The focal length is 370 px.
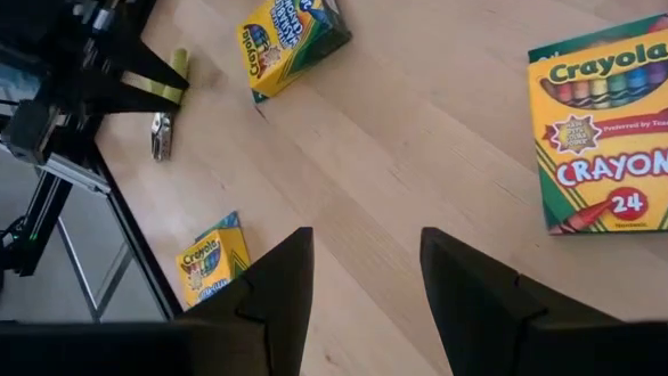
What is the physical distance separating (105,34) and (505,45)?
0.306 metres

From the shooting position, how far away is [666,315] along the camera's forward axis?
187 millimetres

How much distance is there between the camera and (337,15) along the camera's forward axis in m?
0.311

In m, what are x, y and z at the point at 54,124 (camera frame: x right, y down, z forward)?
(-0.213, -0.048, 0.279)

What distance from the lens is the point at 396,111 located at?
0.284 m

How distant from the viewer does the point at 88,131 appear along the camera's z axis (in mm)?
571

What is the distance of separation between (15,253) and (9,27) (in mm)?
546

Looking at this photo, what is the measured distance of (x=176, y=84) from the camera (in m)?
0.334

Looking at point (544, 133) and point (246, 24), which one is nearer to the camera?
point (544, 133)

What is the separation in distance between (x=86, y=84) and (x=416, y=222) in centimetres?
26.9

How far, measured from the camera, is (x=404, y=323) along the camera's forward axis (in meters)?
0.266

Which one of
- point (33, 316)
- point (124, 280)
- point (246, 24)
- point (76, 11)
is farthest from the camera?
point (33, 316)

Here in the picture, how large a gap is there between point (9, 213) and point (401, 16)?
3954 mm

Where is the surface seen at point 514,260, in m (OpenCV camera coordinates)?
(0.112, 0.045, 0.229)

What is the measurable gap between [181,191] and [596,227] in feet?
1.307

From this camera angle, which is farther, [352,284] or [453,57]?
[352,284]

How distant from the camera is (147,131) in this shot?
1.603 feet

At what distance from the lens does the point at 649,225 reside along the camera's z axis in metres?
0.172

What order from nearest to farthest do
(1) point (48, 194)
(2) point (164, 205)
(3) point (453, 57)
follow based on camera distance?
1. (3) point (453, 57)
2. (2) point (164, 205)
3. (1) point (48, 194)

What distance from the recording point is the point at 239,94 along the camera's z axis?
1.278 ft

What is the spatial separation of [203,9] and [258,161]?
0.722ft

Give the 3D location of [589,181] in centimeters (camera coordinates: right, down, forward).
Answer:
(13.1, -0.3, 18.7)

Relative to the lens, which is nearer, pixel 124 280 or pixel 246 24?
pixel 246 24
